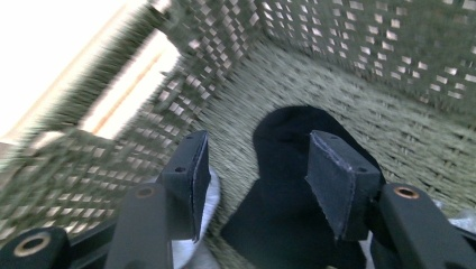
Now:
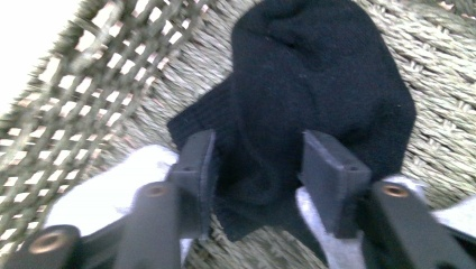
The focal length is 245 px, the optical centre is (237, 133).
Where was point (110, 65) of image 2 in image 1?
[172, 109]
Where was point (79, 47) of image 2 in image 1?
[161, 99]
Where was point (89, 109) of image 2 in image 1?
[157, 134]
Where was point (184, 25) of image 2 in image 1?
[211, 88]
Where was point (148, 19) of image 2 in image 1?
[193, 85]
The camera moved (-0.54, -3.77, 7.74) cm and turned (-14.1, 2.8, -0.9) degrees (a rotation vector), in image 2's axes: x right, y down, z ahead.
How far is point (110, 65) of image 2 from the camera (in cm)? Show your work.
Same point in image 1: (172, 109)
Lens distortion: small
With the camera's turn undone = (172, 109) rotated by (14.1, -2.8, 0.9) degrees = (156, 43)
Parallax in x = 156 − 110 = 46 px
Pixels from centre = 156 − 237 = -81 px
Depth = (focal length × move right − pixels from centre × move ahead) / parallax = (245 × (-0.54) − (-81) × 7.74) / 46 = (-132.3 − (-626.94)) / 46 = 494.64 / 46 = 10.8 cm
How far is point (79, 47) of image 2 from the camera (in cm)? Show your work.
Same point in image 1: (161, 99)
Lens distortion: small
With the camera's turn undone = (161, 99) rotated by (14.1, -2.8, 0.9) degrees = (143, 31)
Parallax in x = 143 − 79 = 64 px
Pixels from centre = 143 − 237 = -94 px
Depth = (focal length × move right − pixels from centre × move ahead) / parallax = (245 × (-0.54) − (-94) × 7.74) / 64 = (-132.3 − (-727.56)) / 64 = 595.26 / 64 = 9.3 cm
